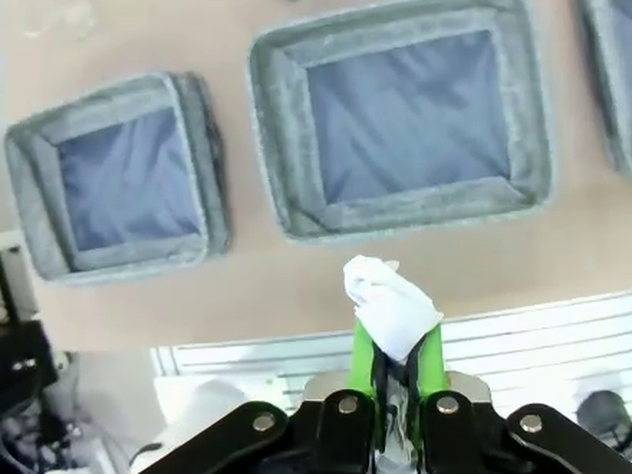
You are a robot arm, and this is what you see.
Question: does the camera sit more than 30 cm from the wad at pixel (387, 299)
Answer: no

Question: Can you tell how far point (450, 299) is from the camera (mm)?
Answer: around 576 mm

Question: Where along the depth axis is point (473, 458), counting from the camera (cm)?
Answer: around 9.4 cm

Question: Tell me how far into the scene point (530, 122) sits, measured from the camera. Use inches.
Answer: around 19.6 in

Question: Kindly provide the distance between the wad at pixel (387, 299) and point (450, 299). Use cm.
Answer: around 46.1 cm

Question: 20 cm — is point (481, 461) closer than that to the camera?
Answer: yes

